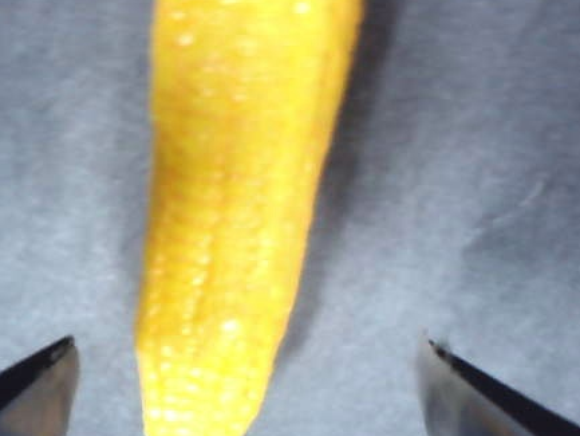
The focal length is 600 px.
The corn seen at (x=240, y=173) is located 4.1 centimeters from the end effector's fingertips.
